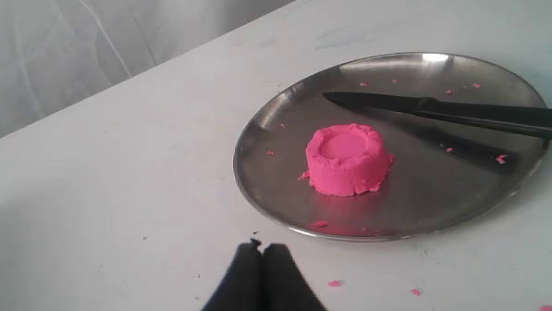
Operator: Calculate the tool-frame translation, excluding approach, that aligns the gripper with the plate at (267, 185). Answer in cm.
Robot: The gripper should go 1 centimeter right and 9 centimeters down.
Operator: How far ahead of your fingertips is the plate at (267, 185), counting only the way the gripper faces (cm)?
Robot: Roughly 26 centimeters ahead of the tips.
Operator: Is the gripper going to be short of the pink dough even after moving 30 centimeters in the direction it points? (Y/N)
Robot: N
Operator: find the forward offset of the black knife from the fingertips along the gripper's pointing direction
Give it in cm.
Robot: About 26 centimeters.
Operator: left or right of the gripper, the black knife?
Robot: I'd say right.
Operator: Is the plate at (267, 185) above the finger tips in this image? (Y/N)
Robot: Y.
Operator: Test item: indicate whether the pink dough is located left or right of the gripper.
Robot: The answer is right.
